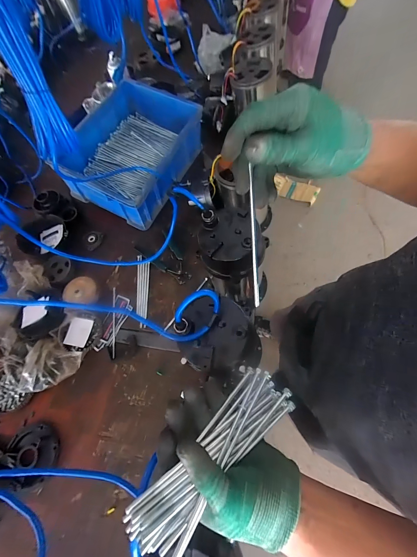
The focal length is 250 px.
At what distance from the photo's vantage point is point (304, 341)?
39.5 cm

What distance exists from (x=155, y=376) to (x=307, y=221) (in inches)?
49.51

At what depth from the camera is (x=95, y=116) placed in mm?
758

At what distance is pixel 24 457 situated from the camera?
1.728 ft

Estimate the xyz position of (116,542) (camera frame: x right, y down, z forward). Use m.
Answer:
(-0.176, 0.503, 0.471)

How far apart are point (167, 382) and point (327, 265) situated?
1243 millimetres

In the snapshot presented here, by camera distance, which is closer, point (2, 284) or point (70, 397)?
point (2, 284)

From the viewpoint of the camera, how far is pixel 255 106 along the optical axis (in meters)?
0.228

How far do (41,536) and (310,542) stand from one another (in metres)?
0.313

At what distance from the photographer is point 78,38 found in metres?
1.106

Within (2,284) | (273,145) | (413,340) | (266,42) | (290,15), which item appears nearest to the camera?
(413,340)

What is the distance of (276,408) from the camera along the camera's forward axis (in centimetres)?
29.0

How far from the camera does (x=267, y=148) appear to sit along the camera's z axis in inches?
9.40

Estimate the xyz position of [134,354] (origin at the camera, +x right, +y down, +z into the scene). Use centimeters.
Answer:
(-18.3, 18.9, 61.2)

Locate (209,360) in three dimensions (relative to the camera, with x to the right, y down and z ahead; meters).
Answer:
(0.001, 0.115, 0.346)

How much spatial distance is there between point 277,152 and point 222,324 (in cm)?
23.2

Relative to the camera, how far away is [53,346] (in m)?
0.605

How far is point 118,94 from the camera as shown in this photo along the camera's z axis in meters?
0.783

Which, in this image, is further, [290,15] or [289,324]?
[290,15]

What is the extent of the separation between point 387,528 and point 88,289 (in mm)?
680

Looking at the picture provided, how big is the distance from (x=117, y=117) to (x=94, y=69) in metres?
0.684

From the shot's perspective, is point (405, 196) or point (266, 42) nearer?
point (405, 196)

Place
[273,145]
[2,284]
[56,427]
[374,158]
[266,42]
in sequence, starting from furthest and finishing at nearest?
[266,42]
[56,427]
[2,284]
[374,158]
[273,145]
